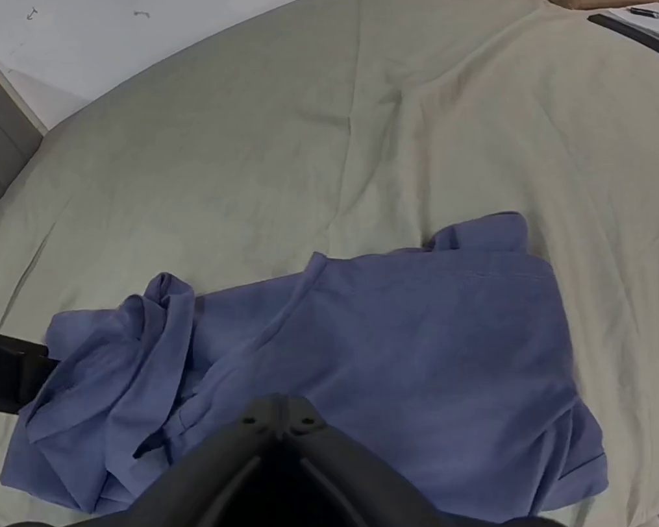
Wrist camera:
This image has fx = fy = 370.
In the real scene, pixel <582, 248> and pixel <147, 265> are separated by 38.0 centimeters, point to point.
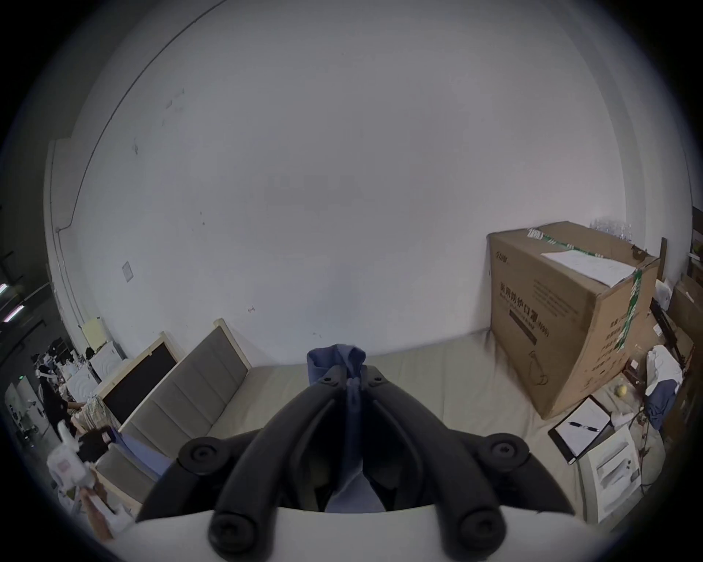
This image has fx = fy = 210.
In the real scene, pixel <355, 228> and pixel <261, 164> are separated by 51.8 centimeters, point to point.
